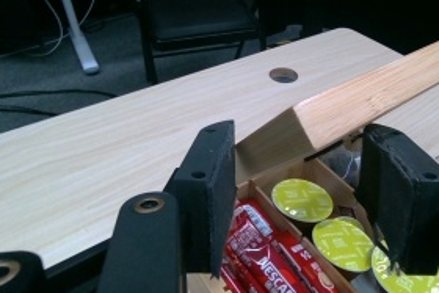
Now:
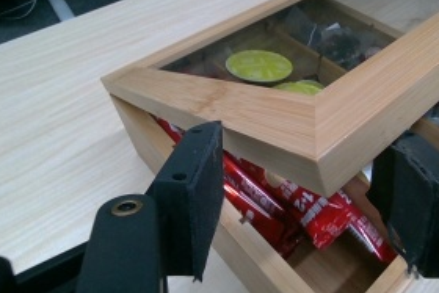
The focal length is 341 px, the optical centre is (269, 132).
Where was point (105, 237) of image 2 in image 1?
on the gripper
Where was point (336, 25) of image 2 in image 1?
hidden
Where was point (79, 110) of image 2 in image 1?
[115, 205]
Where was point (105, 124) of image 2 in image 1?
hidden
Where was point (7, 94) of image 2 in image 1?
[46, 179]
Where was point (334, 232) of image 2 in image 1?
out of view
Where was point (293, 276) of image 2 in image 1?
out of view
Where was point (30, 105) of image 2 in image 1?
[68, 194]
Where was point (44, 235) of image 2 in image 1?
out of view
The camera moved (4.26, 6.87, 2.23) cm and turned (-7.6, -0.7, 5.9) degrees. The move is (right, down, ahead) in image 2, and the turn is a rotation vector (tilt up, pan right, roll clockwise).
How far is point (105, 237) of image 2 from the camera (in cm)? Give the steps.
Same point in image 1: it moves with the camera, so can't triangulate
Estimated depth ≈ 5.9 cm
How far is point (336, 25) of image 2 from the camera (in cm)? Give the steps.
Same point in image 1: hidden, so can't triangulate
Estimated depth ≈ 29.5 cm
